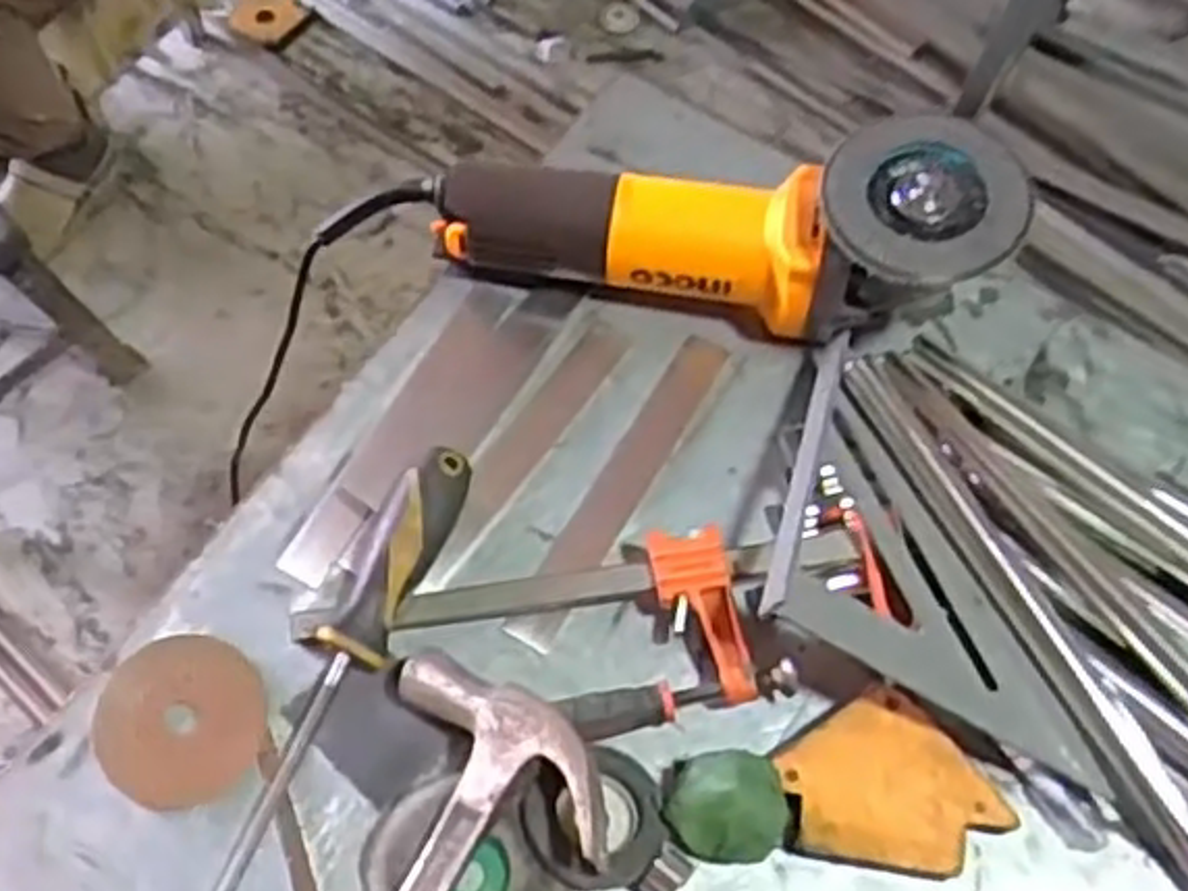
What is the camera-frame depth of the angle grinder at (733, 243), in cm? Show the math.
Edge pixels: (436, 247), (1033, 187)
True size across the line of sight ≈ 30.0 cm
Apparent size = √((1033 - 436)² + (247 - 187)²) = 600 px
Focal length ≈ 1250 px
Depth = focal length × true size / apparent size = 1250 × 30.0 / 600 = 62.5 cm
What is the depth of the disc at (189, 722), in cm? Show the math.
Edge pixels: (180, 634), (180, 810)
True size across the line of sight ≈ 8.3 cm
Apparent size = 810 - 634 = 176 px
Depth = focal length × true size / apparent size = 1250 × 8.3 / 176 = 58.9 cm
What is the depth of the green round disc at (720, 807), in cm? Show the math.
Edge pixels: (662, 808), (791, 808)
True size across the line of sight ≈ 5.6 cm
Apparent size = 791 - 662 = 129 px
Depth = focal length × true size / apparent size = 1250 × 5.6 / 129 = 54.3 cm
